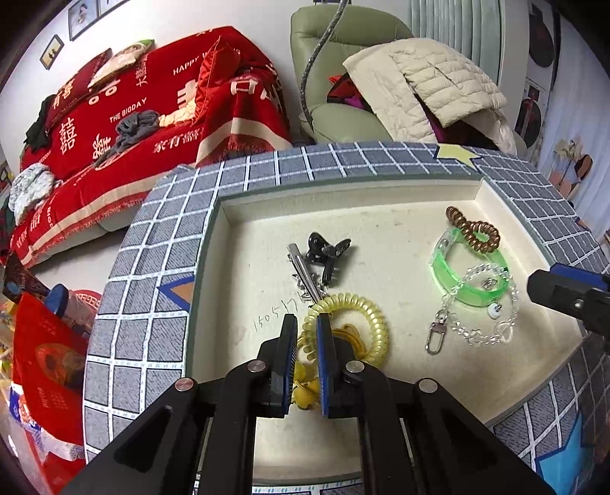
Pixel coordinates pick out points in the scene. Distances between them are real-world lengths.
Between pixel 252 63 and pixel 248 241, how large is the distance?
51.46 inches

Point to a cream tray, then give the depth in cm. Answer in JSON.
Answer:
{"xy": [381, 225], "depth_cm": 20.5}

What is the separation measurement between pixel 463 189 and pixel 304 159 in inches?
8.05

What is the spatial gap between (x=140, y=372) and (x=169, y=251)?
12.2 centimetres

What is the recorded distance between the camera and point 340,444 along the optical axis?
102mm

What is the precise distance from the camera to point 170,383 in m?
0.128

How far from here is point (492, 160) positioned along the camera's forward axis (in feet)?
1.006

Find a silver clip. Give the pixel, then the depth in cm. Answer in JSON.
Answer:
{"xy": [299, 267], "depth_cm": 17.1}

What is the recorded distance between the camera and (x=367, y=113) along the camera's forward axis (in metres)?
0.565

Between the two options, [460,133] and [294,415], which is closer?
[294,415]

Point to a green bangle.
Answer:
(444, 274)

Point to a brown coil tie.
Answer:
[475,232]

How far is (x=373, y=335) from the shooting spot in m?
0.138

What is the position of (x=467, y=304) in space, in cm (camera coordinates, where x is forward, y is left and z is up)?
(14.6, -12.1, -3.3)

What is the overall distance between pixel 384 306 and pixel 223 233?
5.63 inches

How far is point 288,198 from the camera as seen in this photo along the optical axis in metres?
0.208

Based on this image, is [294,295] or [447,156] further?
[447,156]

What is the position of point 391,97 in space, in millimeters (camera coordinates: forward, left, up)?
(492, -225, 440)

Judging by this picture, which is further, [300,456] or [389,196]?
[389,196]

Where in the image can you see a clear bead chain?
(480, 337)

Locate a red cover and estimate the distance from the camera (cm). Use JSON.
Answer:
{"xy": [153, 114], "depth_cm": 87.4}

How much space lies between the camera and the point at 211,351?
0.132 metres

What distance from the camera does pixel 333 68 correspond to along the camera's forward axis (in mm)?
785
